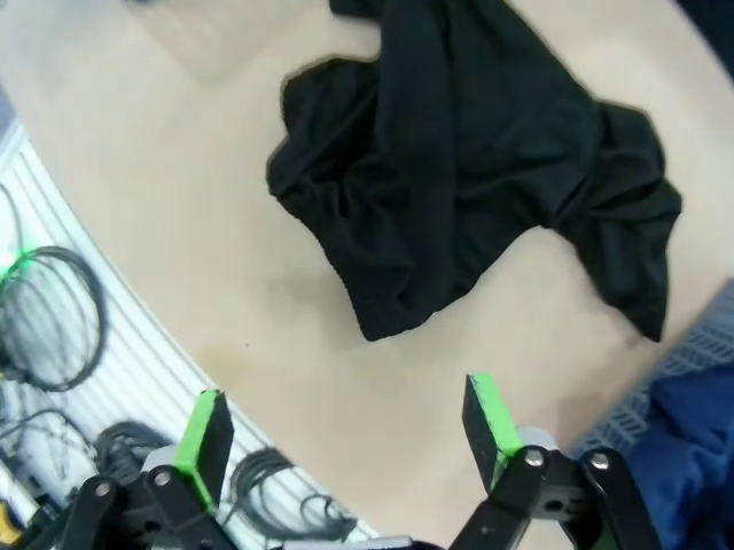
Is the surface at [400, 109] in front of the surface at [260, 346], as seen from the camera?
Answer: Yes
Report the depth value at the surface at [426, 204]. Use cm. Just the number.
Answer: 26.6
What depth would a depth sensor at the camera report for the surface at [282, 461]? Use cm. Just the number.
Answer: 50.5
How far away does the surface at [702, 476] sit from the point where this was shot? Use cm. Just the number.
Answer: 19.2
